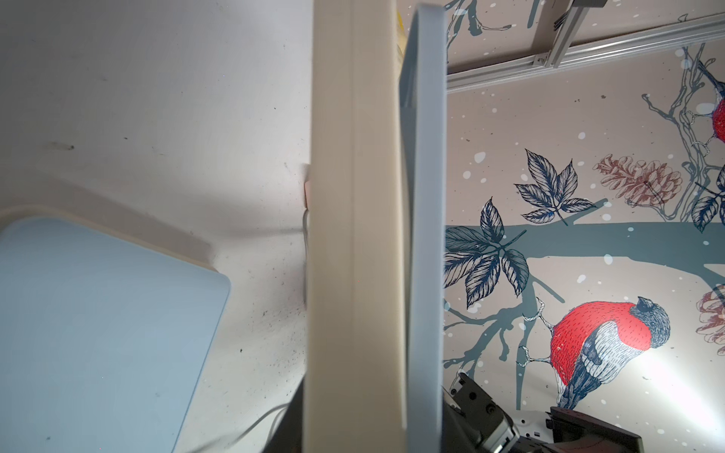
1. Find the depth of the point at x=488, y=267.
78.9 centimetres.
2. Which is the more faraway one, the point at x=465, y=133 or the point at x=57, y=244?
The point at x=465, y=133.
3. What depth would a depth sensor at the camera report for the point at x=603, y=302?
67.3 centimetres.
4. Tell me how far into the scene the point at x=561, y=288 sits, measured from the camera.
71.1 centimetres.
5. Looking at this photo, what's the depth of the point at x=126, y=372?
15.2 centimetres.
